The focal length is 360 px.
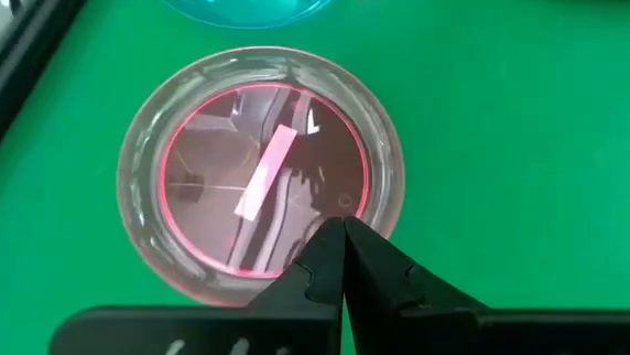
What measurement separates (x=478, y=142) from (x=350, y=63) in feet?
0.330

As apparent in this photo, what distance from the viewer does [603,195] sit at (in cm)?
22.5

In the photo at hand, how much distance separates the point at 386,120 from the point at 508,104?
91mm

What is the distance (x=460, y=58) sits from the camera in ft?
0.841

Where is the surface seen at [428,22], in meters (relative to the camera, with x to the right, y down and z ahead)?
(0.086, -0.116, 0.267)

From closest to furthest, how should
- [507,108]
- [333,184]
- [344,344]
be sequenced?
1. [344,344]
2. [333,184]
3. [507,108]

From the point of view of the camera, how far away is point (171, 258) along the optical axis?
0.188m

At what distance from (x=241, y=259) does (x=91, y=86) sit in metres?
0.149

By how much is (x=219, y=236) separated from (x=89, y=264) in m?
0.070

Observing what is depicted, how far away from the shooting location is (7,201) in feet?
0.643

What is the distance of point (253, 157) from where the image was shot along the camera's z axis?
216mm

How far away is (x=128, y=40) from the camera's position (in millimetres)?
241

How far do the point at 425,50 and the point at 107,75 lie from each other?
0.219 meters

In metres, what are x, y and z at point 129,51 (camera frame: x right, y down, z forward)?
(-0.125, -0.085, 0.238)

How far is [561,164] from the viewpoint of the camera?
0.757 ft

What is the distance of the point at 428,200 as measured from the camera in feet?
0.709

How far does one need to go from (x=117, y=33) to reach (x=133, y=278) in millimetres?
167

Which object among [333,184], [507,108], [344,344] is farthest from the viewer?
[507,108]

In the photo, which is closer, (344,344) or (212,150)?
(344,344)

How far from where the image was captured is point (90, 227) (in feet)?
0.640

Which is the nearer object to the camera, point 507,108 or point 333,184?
point 333,184

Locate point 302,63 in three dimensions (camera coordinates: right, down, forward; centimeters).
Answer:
(-0.8, -7.6, 23.7)
